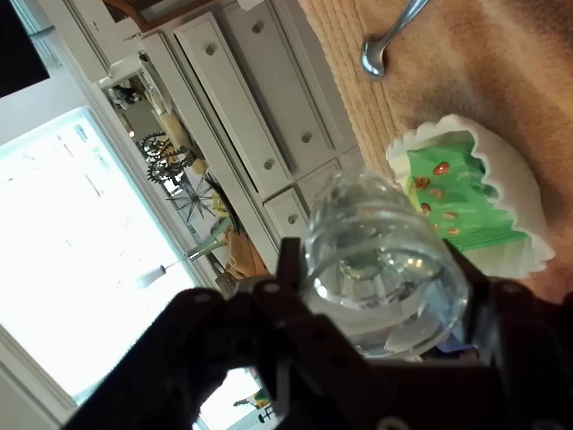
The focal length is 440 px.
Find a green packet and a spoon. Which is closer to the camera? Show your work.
Green packet: at (447, 190), depth ≈ 33.9 cm
Spoon: at (372, 49), depth ≈ 40.7 cm
Comparison: 33.9 < 40.7
Closer to the camera: green packet
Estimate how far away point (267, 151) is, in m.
1.634
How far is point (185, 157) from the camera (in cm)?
173.7
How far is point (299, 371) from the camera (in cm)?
9.0
